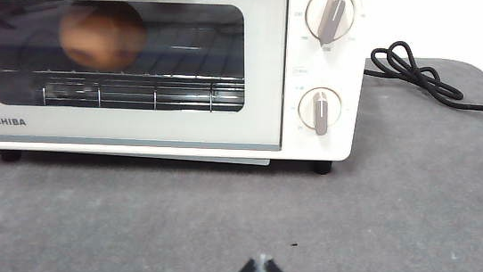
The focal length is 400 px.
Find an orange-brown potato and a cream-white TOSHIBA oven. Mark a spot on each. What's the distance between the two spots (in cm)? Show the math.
Orange-brown potato: at (102, 33), depth ≈ 32.5 cm
Cream-white TOSHIBA oven: at (112, 80), depth ≈ 34.8 cm
Difference across the image ≈ 3.2 cm
Depth difference = 34.8 - 32.5 = 2.3 cm
Straight-line distance = √(difference across the image² + depth difference²) = √(3.2² + 2.3²) = 3.9 cm
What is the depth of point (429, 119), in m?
0.538
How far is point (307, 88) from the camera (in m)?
0.340
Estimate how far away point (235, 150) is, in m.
0.376
